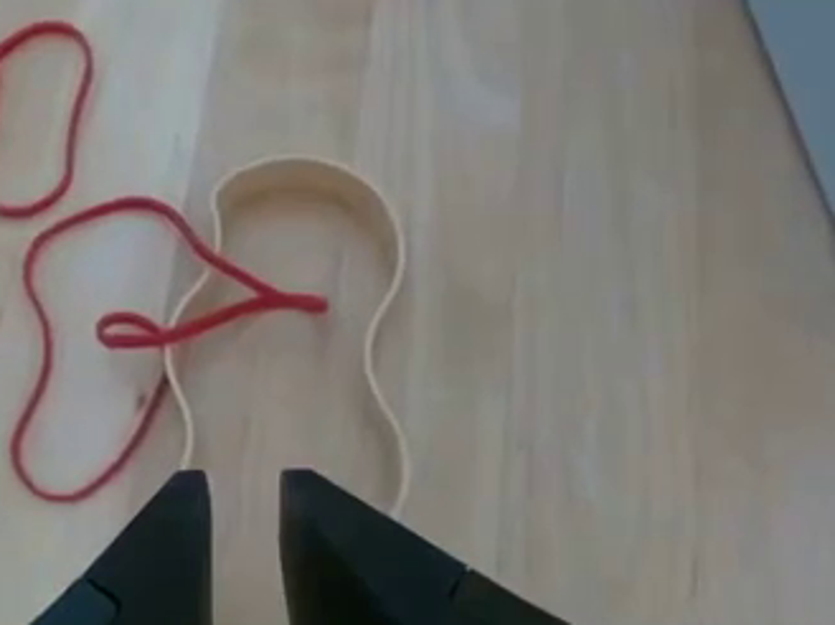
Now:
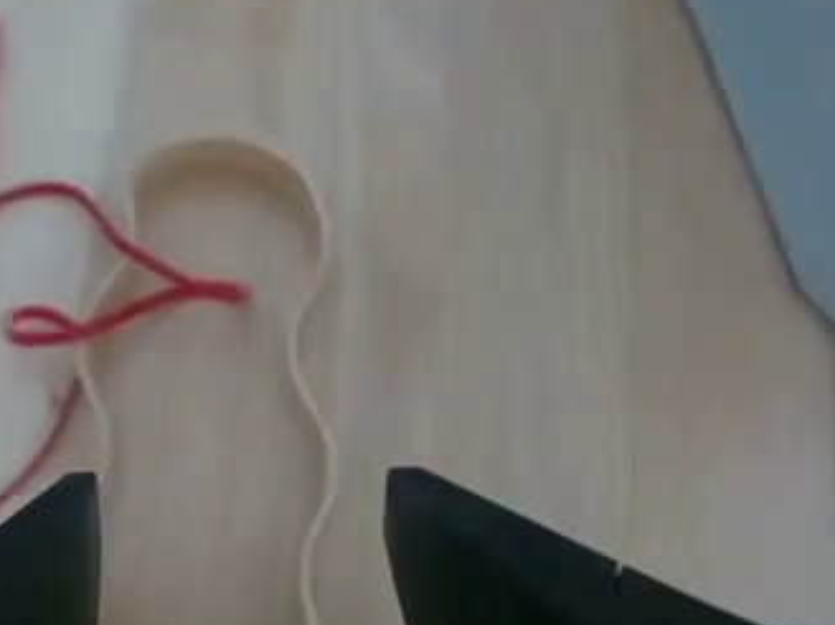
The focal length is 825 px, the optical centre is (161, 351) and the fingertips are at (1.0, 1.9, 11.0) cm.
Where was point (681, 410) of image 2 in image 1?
[749, 422]
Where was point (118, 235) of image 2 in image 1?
[204, 247]
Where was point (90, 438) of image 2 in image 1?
[173, 435]
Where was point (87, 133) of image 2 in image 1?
[175, 153]
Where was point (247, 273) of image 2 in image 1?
[325, 285]
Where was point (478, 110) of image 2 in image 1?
[550, 138]
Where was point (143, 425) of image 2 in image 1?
[223, 425]
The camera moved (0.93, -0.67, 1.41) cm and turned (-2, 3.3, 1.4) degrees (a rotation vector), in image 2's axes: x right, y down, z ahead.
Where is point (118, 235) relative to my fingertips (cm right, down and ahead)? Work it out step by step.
Same point in image 1: (204, 247)
Lens distortion: small
Without the rotation = (204, 247) rotated by (2, -3.3, -1.4) degrees = (154, 217)
Parallax in x = 154 − 118 = 36 px
Pixels from centre = 154 − 161 = -7 px
Depth = (focal length × move right − pixels from centre × move ahead) / parallax = (825 × 0.93 − (-7) × 1.41) / 36 = (767.25 − (-9.87)) / 36 = 777.12 / 36 = 21.6 cm
Right of the camera = (x − centre x) × depth / focal length = (118 − 161) × 21.6 / 825 = -1.1 cm
Down from the camera = (y − centre y) × depth / focal length = (235 − 351) × 21.6 / 825 = -3.0 cm
Offset = (right, down, depth) − fingertips = (-1.1, -3.0, 21.6) − (1.0, 1.9, 11.0) = (-2.1, -4.9, 10.6) cm
Between the fingers? no
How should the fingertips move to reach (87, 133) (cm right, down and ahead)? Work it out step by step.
Same point in image 1: (175, 153)
Lens distortion: small
Without the rotation = (175, 153) rotated by (2, -3.3, -1.4) degrees = (122, 122)
Parallax in x = 122 − 87 = 35 px
Pixels from centre = 122 − 161 = -39 px
Depth = (focal length × move right − pixels from centre × move ahead) / parallax = (825 × 0.93 − (-39) × 1.41) / 35 = (767.25 − (-54.99)) / 35 = 822.24 / 35 = 23.5 cm
Right of the camera = (x − centre x) × depth / focal length = (87 − 161) × 23.5 / 825 = -2.1 cm
Down from the camera = (y − centre y) × depth / focal length = (133 − 351) × 23.5 / 825 = -6.2 cm
Offset = (right, down, depth) − fingertips = (-2.1, -6.2, 23.5) − (1.0, 1.9, 11.0) = (-3.1, -8.1, 12.5) cm
Between the fingers? no
